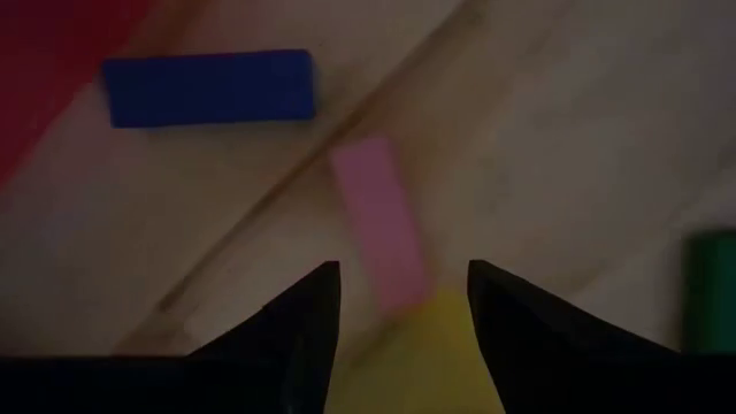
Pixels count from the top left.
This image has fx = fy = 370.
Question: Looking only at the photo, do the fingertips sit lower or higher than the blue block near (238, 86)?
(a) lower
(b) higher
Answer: (a) lower

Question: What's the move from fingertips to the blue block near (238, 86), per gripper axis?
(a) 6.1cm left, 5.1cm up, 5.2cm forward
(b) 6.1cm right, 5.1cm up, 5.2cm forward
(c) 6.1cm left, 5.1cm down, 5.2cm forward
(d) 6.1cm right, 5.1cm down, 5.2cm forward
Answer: (a) 6.1cm left, 5.1cm up, 5.2cm forward

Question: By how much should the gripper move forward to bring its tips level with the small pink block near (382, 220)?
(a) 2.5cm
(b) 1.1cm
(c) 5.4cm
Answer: (c) 5.4cm

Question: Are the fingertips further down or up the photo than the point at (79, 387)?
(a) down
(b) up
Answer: (b) up

